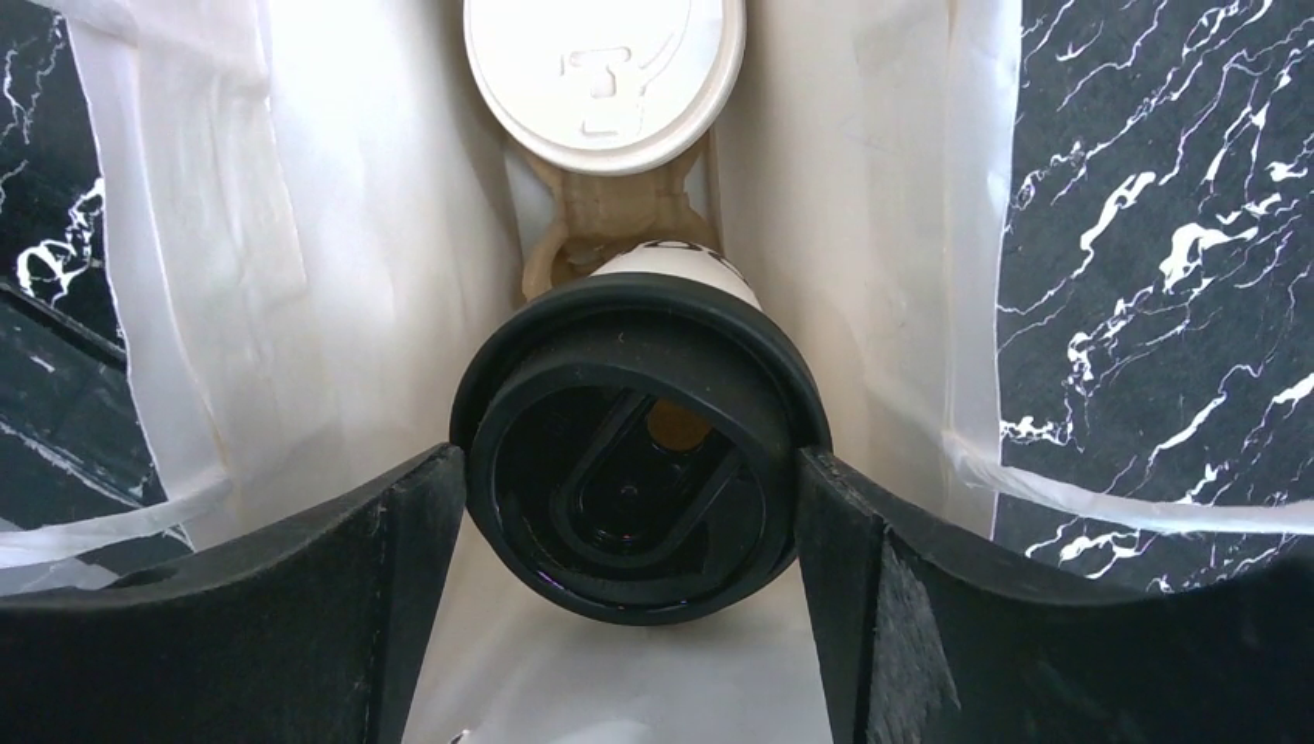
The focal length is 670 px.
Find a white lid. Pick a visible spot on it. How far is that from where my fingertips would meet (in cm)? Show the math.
Where the fingertips would meet: pixel (622, 458), depth ~ 14.9 cm
White lid: pixel (605, 73), depth ~ 20.6 cm
Ahead = object depth - fingertip depth = 20.6 - 14.9 = 5.7 cm
Right of the fingertips ~ -0.9 cm
Down from the fingertips ~ -11.2 cm
Straight-line distance = sqrt(ahead**2 + right**2 + down**2) = sqrt(5.7**2 + (-0.9)**2 + (-11.2)**2) = 12.6 cm
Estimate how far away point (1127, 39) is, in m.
0.35
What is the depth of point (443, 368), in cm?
21.4
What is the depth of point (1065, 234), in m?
0.38
